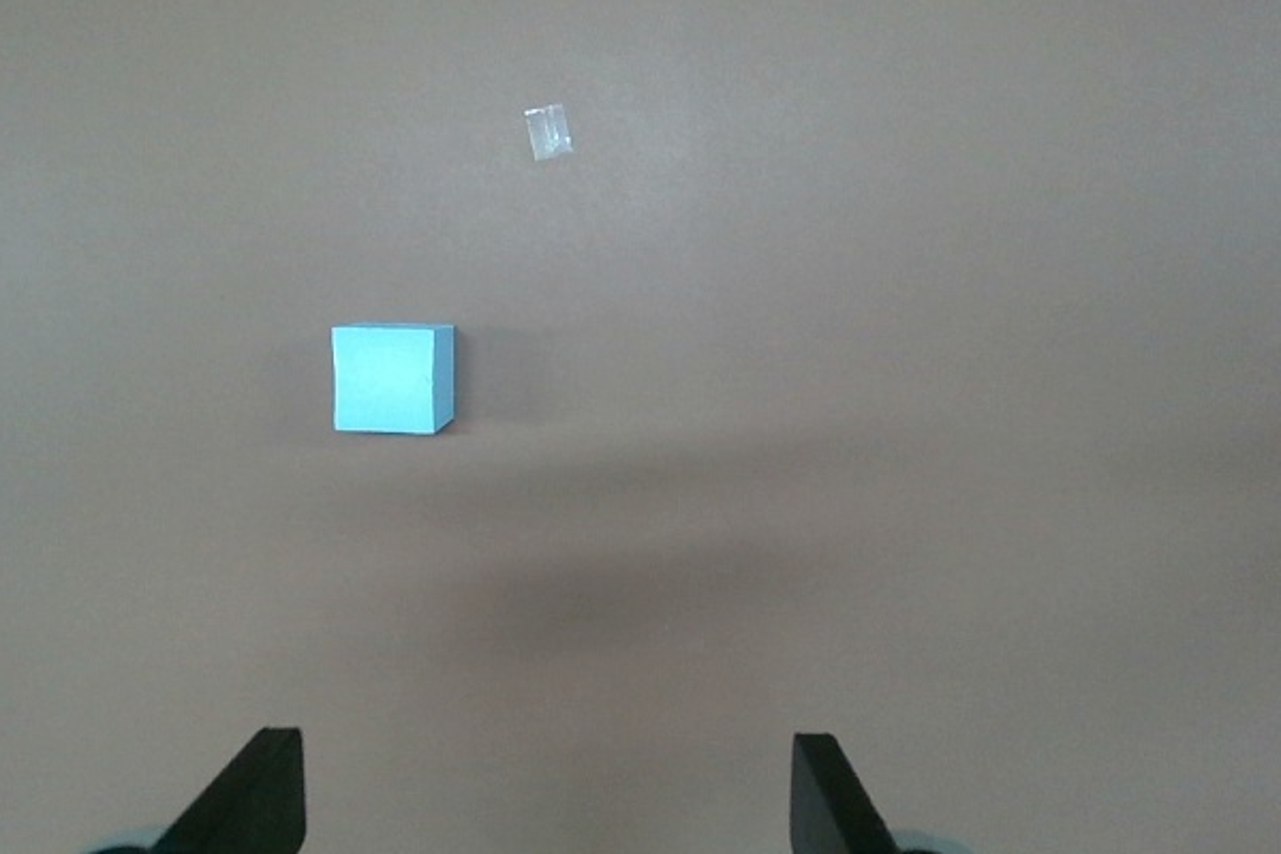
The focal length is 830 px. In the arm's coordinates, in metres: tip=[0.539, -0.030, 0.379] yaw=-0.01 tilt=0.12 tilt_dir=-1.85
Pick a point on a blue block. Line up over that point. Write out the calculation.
Blue block: pixel (394, 367)
Going straight down, the gripper lands at: (606, 409)
Offset right in the image ≈ -0.120 m
Offset up in the image ≈ 0.038 m
Image right, in the arm's axes = (cos(yaw), sin(yaw)) = (cos(-0.01), sin(-0.01)) = (1.000, -0.010)
Image up, in the arm's axes = (-sin(yaw), cos(yaw)) = (0.010, 1.000)
Move = offset right × image right + offset up × image up = -0.120 × (1.000, -0.010) + 0.038 × (0.010, 1.000) = (-0.120, 0.039) m
Target = tip + move = (0.539, -0.030) + (-0.120, 0.039) = (0.419, 0.009) m
Length of the move = √((-0.120)² + 0.039²) = 0.126 m
Lined up to begin with (within 0.02 m)? 0.126 ≥ 0.02, so no
